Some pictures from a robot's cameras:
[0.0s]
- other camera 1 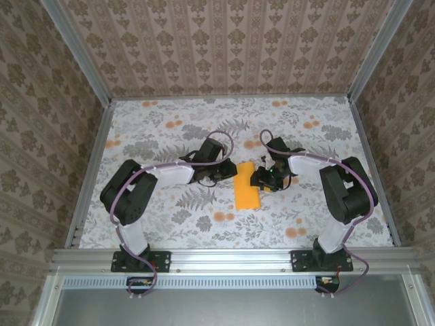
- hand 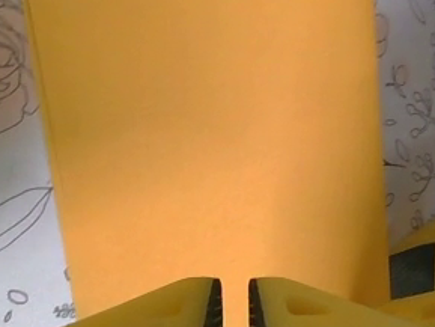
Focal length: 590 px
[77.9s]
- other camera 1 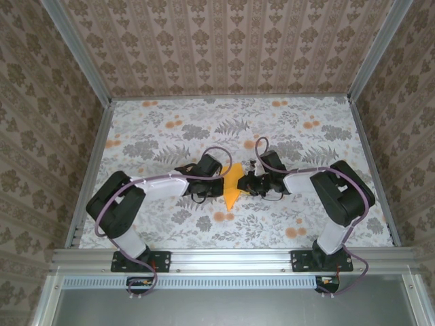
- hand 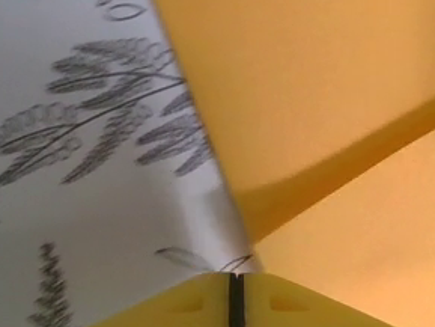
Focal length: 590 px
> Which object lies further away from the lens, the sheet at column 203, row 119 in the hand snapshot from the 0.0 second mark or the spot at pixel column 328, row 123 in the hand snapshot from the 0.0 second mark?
It would be the spot at pixel column 328, row 123 in the hand snapshot from the 0.0 second mark.
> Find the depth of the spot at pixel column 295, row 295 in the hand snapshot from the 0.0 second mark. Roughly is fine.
Its depth is about 8 centimetres.
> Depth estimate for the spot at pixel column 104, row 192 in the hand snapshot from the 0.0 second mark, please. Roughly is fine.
13 centimetres or so.
